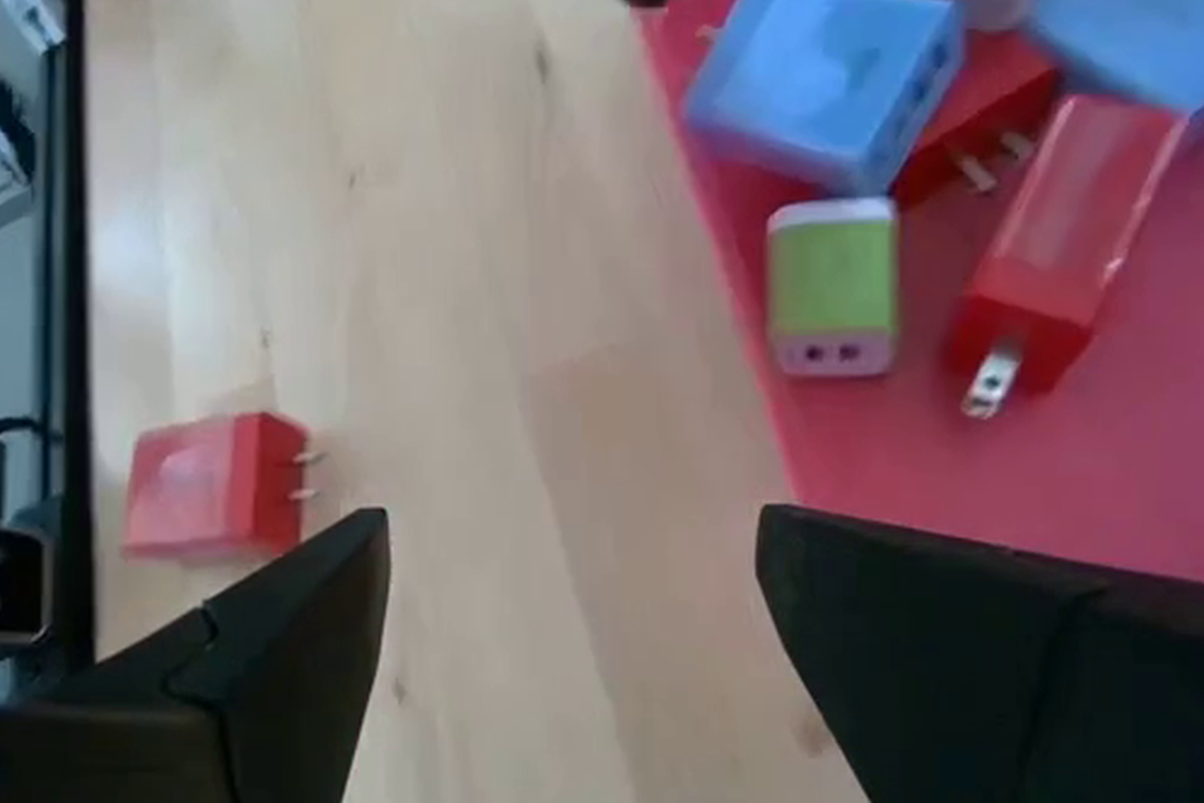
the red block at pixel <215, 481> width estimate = 0.059 metres
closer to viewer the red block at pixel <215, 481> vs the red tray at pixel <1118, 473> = the red tray
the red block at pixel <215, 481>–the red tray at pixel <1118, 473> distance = 0.261 metres
